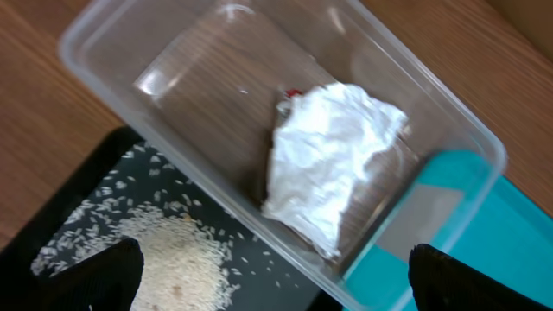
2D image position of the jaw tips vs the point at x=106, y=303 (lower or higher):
higher
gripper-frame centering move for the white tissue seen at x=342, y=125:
6.4 centimeters right, 2.2 centimeters down
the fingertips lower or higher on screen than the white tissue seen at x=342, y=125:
lower
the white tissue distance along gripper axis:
19.0 centimeters
